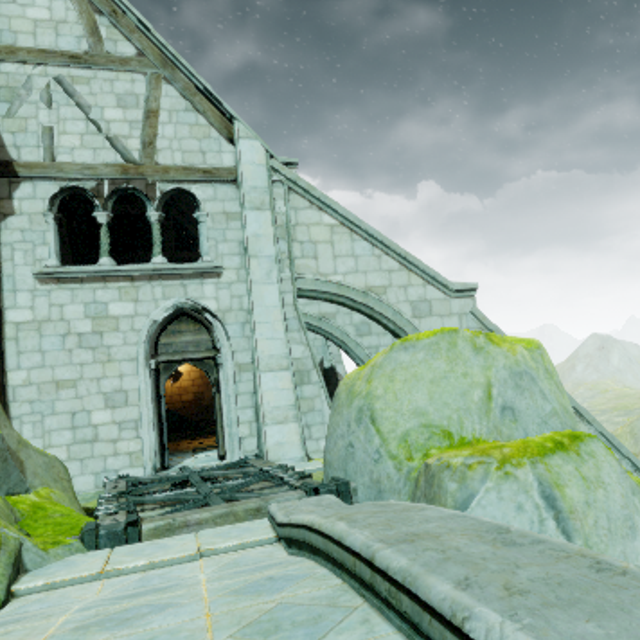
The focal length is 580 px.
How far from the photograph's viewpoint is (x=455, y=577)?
6.77 feet

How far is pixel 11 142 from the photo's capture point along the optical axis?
12.2 m

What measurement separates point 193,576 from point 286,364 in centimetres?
708

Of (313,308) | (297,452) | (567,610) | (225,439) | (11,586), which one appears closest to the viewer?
(567,610)

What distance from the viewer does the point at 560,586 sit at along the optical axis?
181 centimetres

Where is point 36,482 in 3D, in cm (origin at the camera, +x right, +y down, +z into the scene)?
(-357, 210, 802)

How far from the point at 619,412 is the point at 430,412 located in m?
56.2

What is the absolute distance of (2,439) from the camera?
748 centimetres

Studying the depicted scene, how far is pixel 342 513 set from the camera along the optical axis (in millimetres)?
4091

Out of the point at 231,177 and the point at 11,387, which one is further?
the point at 231,177

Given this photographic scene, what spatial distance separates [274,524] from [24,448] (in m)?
4.00

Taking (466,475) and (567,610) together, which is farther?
(466,475)

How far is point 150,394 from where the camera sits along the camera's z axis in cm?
1218

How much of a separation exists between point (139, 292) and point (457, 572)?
36.6 ft

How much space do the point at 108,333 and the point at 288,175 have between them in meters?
5.01

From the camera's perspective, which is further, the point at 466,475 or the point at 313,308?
the point at 313,308

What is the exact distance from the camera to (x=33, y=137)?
12335 millimetres

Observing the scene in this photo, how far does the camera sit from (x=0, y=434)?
7439 mm

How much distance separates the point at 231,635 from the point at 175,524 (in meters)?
4.22

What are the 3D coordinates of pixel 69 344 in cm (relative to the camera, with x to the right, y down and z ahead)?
(-474, 48, 1200)

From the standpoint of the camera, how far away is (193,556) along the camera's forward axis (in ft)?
19.1

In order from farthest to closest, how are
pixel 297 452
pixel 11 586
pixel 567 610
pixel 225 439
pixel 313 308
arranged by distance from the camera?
pixel 313 308
pixel 225 439
pixel 297 452
pixel 11 586
pixel 567 610

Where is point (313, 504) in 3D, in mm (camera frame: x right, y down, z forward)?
(-28, 1936, 6088)
